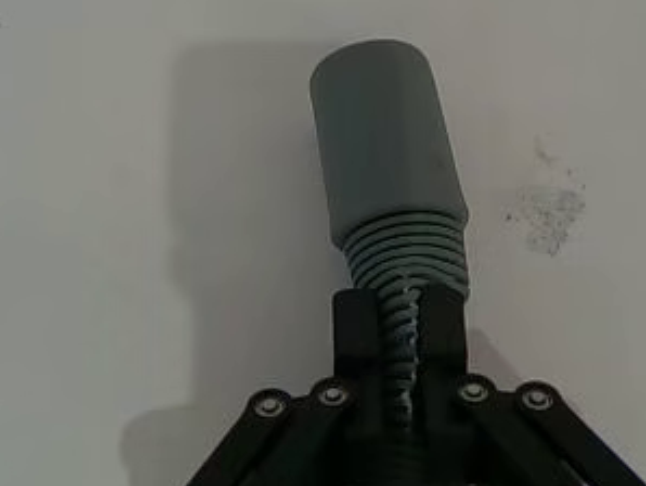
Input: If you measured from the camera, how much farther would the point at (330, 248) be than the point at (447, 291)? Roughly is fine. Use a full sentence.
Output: Behind the point at (447, 291), at a greater camera distance, sits the point at (330, 248), by 2 inches.
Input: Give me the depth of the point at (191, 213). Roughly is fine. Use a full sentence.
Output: Seen from the camera, the point at (191, 213) lies at a depth of 9 inches.
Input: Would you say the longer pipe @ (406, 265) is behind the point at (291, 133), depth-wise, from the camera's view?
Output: nope
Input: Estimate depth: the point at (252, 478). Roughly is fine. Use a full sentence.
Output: The distance from the camera to the point at (252, 478) is 6 inches.
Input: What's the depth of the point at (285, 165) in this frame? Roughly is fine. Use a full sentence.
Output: The camera sees the point at (285, 165) at a depth of 9 inches.
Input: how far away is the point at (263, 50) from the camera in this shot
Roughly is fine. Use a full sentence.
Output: Along the camera's viewing axis, the point at (263, 50) is 9 inches out.
